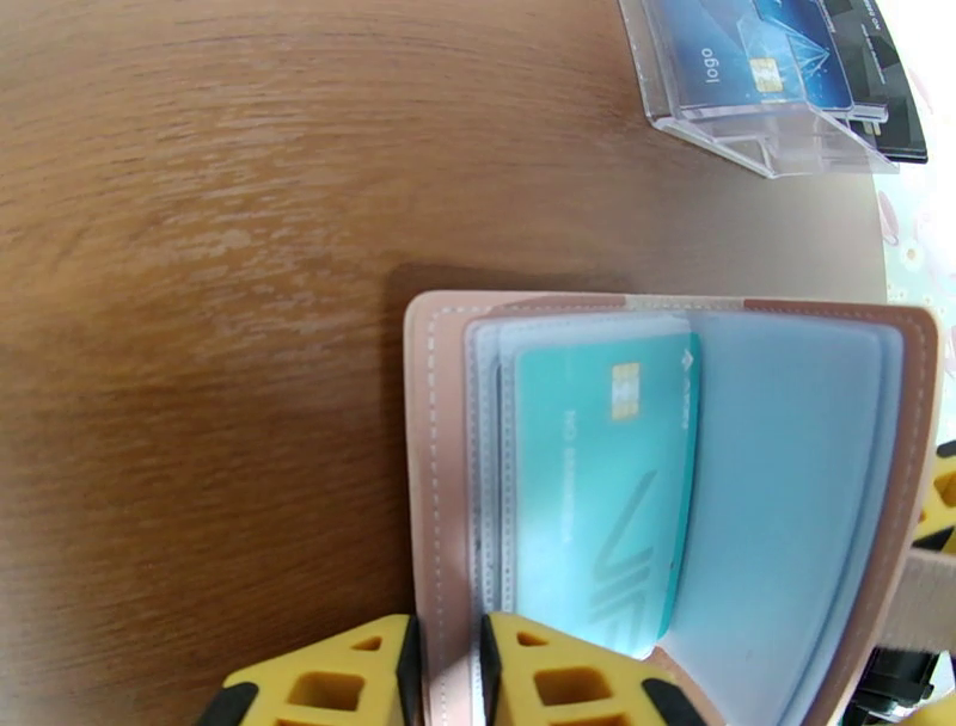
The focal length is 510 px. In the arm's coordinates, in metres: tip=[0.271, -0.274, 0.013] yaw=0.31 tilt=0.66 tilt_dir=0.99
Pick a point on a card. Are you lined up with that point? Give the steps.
Card: pixel (598, 477)
Spot straight below the gripper: (453, 610)
Offset right in the picture ≈ 0.025 m
Offset up in the picture ≈ 0.029 m
Picture right, in the arm's axes = (cos(yaw), sin(yaw)) = (cos(0.31), sin(0.31)) = (0.952, 0.305)
Picture up, in the arm's axes = (-sin(yaw), cos(yaw)) = (-0.305, 0.952)
Move = offset right × picture right + offset up × picture up = 0.025 × (0.952, 0.305) + 0.029 × (-0.305, 0.952) = (0.015, 0.035) m
Target = tip + move = (0.271, -0.274) + (0.015, 0.035) = (0.286, -0.239) m
Length of the move = √(0.015² + 0.035²) = 0.038 m
Lined up (within 0.02 m)? 0.038 ≥ 0.02, so no
